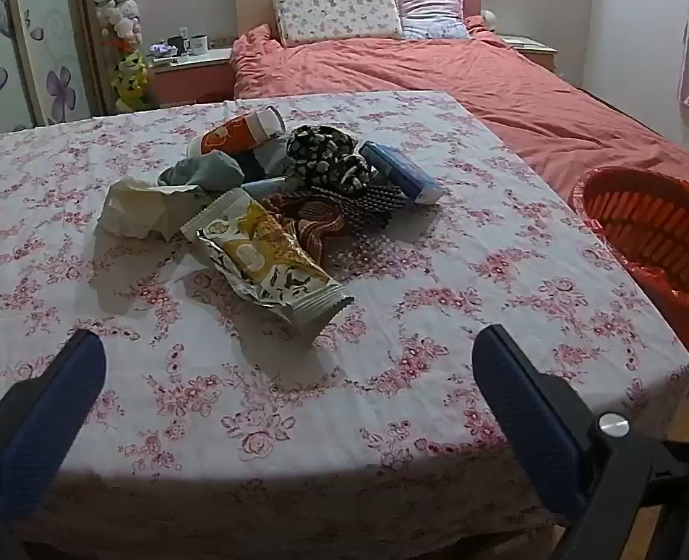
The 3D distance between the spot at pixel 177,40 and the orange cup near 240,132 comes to 217.2 centimetres.
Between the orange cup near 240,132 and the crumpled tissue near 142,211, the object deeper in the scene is the orange cup.
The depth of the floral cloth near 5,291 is 29.8 centimetres.
